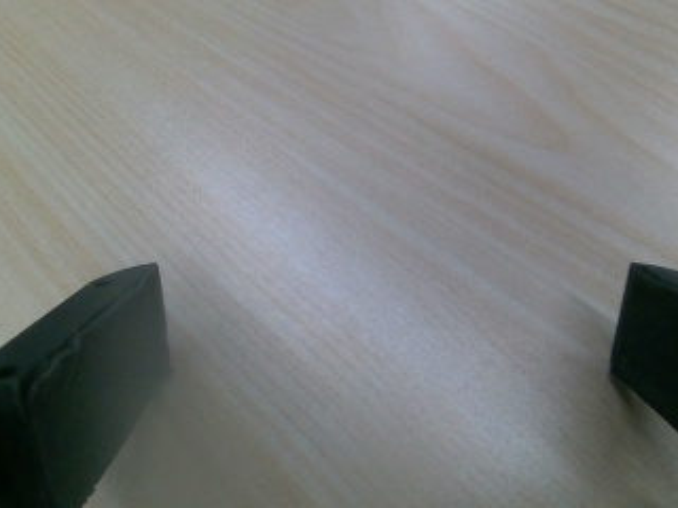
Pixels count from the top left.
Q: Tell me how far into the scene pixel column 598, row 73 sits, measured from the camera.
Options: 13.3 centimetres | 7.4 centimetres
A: 13.3 centimetres
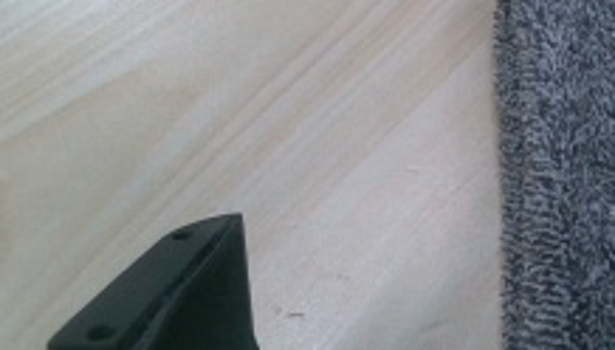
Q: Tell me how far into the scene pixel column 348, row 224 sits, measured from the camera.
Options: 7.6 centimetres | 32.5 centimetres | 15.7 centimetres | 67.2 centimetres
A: 15.7 centimetres
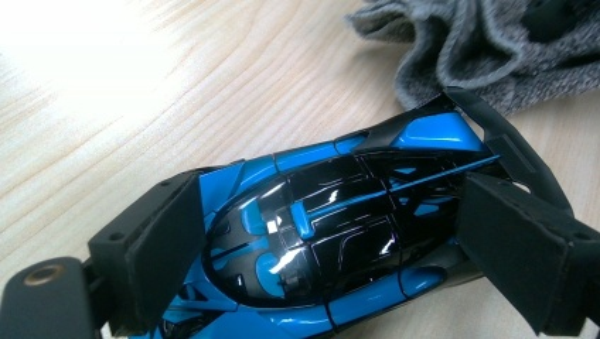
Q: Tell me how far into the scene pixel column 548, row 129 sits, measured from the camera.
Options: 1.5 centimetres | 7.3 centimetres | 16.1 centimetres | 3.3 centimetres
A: 16.1 centimetres
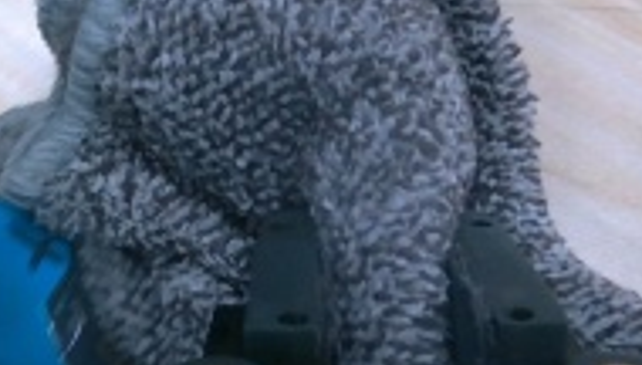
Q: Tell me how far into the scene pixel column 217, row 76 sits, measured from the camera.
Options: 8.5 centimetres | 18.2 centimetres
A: 8.5 centimetres
